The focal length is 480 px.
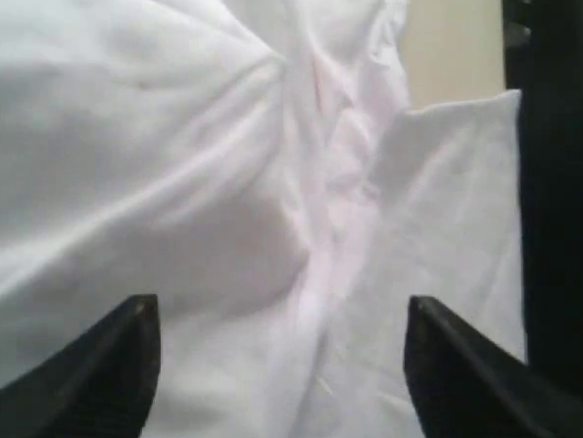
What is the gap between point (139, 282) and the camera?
17.6 cm

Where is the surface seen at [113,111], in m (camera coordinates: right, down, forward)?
(-0.066, -0.040, 0.176)

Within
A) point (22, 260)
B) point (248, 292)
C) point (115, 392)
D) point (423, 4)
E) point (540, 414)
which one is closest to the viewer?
point (540, 414)

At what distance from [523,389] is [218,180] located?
5.27 inches

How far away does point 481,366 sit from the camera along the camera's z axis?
8.7 cm

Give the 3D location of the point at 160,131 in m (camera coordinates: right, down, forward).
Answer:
(-0.050, -0.033, 0.182)

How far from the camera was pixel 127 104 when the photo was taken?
179mm

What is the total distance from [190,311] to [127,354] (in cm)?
8.6

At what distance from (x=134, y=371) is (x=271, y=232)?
0.104 meters

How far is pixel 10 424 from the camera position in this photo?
0.067 m

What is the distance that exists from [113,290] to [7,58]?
0.291 feet

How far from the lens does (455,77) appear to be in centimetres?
25.9

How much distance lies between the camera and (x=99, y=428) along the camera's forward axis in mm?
89

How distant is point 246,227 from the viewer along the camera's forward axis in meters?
0.195

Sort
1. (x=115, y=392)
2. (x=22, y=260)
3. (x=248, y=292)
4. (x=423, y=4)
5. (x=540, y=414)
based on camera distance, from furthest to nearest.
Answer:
(x=423, y=4) > (x=248, y=292) > (x=22, y=260) > (x=115, y=392) > (x=540, y=414)

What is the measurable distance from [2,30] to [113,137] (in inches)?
2.05

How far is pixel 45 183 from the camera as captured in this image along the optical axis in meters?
0.168

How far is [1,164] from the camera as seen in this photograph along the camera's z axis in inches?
6.43

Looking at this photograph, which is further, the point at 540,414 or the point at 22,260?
the point at 22,260

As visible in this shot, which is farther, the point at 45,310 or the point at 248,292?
the point at 248,292

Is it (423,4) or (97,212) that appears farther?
(423,4)

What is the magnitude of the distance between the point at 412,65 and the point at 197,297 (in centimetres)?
15.9

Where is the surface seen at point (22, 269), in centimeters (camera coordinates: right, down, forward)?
(-8.8, 1.7, 15.8)
